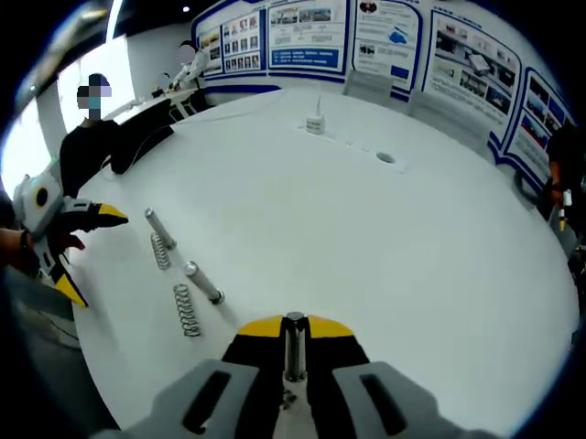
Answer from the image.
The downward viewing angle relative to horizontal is 47 deg.
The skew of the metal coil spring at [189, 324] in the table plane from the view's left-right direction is 61 deg.
